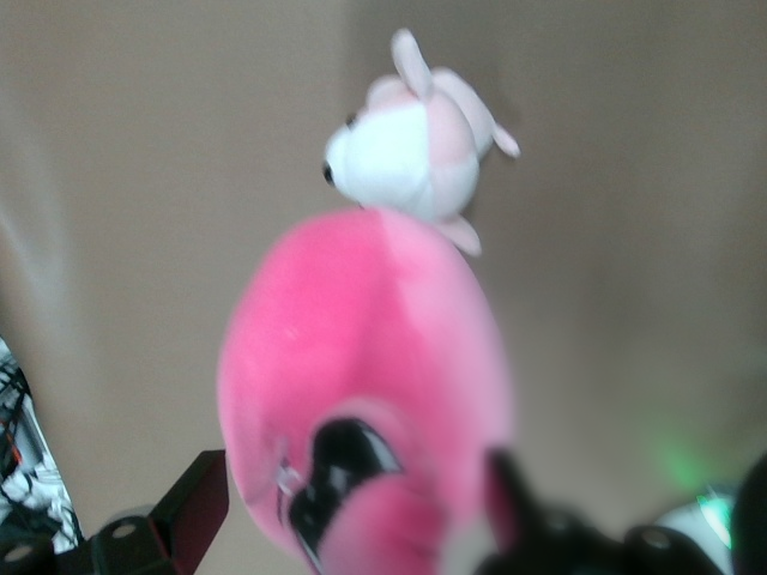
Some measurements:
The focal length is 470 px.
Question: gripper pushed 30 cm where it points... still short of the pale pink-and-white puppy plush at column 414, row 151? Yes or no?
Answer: no

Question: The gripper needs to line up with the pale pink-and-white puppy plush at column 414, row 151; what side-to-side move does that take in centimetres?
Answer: 3.1 right

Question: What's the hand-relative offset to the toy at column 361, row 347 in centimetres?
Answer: 0.2 right, 3.9 up, 0.6 forward

